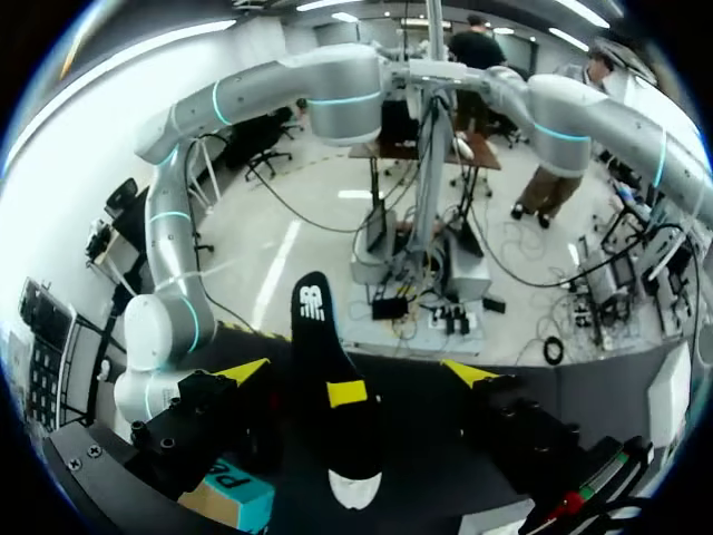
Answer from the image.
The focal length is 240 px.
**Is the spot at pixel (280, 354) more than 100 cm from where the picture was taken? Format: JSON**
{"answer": false}

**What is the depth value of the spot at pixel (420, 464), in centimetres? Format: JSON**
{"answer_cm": 37.1}

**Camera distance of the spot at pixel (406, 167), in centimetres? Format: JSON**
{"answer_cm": 218.3}

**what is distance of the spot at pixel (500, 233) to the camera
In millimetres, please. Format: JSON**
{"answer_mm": 1643}

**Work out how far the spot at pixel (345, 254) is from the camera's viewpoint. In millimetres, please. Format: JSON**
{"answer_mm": 1698}

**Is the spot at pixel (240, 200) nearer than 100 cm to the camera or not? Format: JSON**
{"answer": false}

